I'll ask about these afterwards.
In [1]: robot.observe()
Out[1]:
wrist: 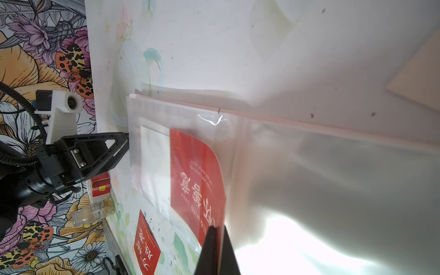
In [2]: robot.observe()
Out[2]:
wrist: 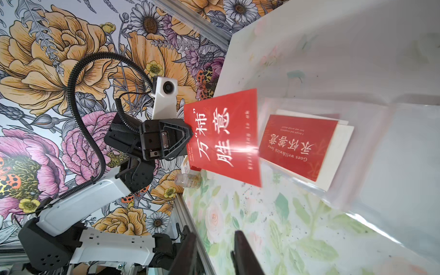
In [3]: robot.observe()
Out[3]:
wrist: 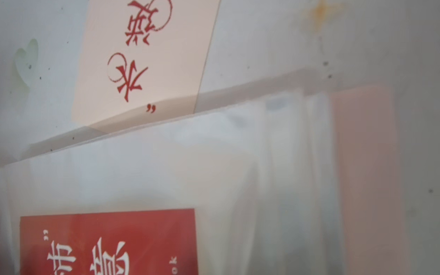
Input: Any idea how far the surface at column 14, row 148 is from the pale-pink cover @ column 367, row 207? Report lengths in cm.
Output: 25.2 centimeters.
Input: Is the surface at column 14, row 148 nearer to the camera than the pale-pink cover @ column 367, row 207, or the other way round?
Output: The pale-pink cover @ column 367, row 207.
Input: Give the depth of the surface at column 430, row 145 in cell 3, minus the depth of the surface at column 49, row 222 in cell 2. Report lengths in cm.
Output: -22.1 centimeters.
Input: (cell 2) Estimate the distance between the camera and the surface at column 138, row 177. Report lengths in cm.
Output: 34.6 centimeters.
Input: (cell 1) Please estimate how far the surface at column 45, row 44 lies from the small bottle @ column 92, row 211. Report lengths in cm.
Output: 47.1 centimeters.
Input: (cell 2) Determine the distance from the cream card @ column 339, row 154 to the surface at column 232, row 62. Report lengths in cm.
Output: 50.8 centimeters.
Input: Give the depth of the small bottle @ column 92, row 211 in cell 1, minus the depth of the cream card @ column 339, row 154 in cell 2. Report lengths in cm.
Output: 20.0 centimeters.
